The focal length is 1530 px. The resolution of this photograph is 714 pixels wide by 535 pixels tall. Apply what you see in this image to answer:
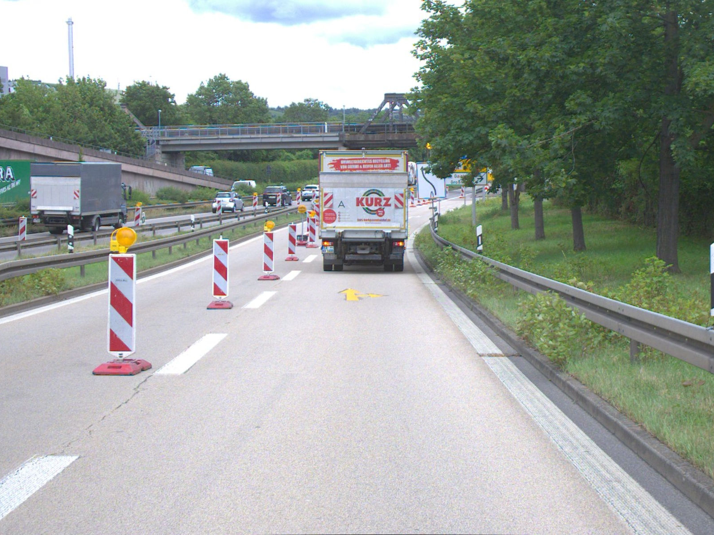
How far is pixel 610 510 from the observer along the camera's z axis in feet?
28.2

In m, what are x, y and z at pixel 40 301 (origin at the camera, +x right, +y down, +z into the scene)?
(-5.80, 0.62, 28.14)

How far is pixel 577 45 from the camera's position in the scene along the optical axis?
97.7ft

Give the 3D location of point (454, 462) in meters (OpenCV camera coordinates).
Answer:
(0.66, 1.32, 10.42)

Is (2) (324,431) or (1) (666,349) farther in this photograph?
(1) (666,349)

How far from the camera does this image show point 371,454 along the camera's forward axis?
35.2 ft

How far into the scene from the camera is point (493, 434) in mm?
11790

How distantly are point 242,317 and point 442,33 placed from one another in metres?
20.3

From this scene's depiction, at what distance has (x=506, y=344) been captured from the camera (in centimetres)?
2032

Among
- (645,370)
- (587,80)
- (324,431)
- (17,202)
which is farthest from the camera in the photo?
(17,202)

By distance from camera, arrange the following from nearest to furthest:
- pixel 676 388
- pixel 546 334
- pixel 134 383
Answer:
pixel 676 388
pixel 134 383
pixel 546 334

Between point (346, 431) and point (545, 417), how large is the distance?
1.87m

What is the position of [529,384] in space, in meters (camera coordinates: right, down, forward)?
(1.74, 1.18, 15.41)

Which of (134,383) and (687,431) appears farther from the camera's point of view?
(134,383)

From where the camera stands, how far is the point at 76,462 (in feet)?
33.8

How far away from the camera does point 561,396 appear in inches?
568

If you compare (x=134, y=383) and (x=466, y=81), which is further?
(x=466, y=81)

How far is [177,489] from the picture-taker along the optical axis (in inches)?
365

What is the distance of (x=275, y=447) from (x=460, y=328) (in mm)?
12430

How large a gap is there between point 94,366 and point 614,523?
32.1ft

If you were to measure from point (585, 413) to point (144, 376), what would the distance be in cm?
510

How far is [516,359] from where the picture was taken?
18.3m

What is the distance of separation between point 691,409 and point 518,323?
10.1 meters
